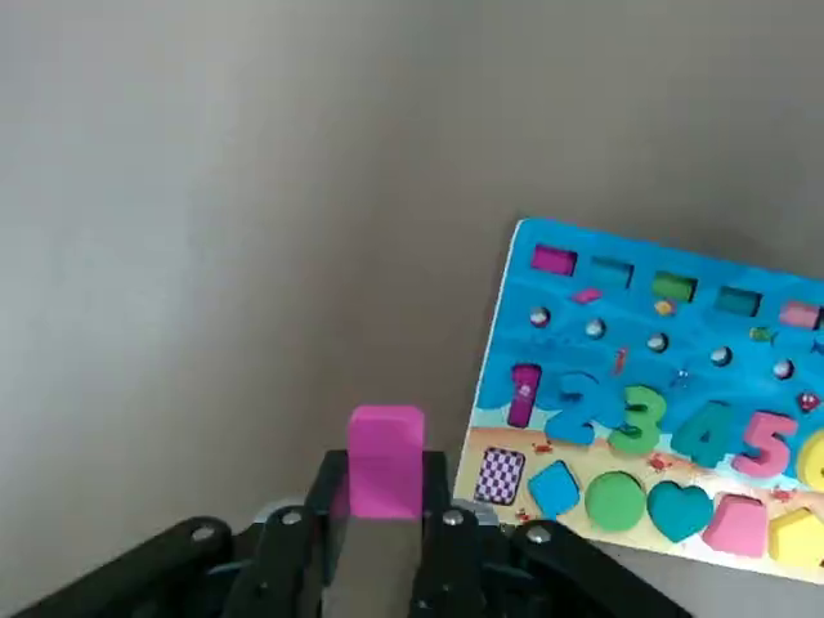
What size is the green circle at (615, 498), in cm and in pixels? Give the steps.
Physical size ≈ 3.6 cm
Edge pixels: (615, 471), (615, 531)
Size in the image = 531 − 471 = 60 px
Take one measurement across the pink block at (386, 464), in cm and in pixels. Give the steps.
Physical size ≈ 3.4 cm
Edge pixels: (386, 406), (386, 518)
Size in the image = 518 − 406 = 112 px
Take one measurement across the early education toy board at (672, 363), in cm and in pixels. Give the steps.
Physical size ≈ 17.8 cm
Edge pixels: (636, 547), (694, 255)
Size in the image = √((694 − 636)² + (547 − 255)²) = 298 px
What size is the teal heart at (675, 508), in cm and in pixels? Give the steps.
Physical size ≈ 3.4 cm
Edge pixels: (656, 524), (702, 489)
Size in the image = √((702 − 656)² + (524 − 489)²) = 58 px
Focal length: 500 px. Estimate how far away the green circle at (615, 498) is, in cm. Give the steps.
Depth = focal length × physical size / size in the image = 500 × 3.6 / 60 = 30.0 cm
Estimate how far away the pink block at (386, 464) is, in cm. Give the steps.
Depth = focal length × physical size / size in the image = 500 × 3.4 / 112 = 15.2 cm
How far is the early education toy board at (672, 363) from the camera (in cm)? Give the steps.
Depth = focal length × physical size / size in the image = 500 × 17.8 / 298 = 29.9 cm
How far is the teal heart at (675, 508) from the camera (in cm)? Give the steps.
Depth = focal length × physical size / size in the image = 500 × 3.4 / 58 = 29.3 cm
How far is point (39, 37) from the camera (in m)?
0.26
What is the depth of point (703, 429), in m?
0.29
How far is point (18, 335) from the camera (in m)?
0.28
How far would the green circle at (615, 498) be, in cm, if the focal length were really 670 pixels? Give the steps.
Depth = focal length × physical size / size in the image = 670 × 3.6 / 60 = 40.2 cm
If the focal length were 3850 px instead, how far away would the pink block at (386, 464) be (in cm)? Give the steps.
Depth = focal length × physical size / size in the image = 3850 × 3.4 / 112 = 116.9 cm
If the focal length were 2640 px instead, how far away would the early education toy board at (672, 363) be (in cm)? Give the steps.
Depth = focal length × physical size / size in the image = 2640 × 17.8 / 298 = 157.7 cm
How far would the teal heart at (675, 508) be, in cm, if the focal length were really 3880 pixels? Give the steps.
Depth = focal length × physical size / size in the image = 3880 × 3.4 / 58 = 227.4 cm
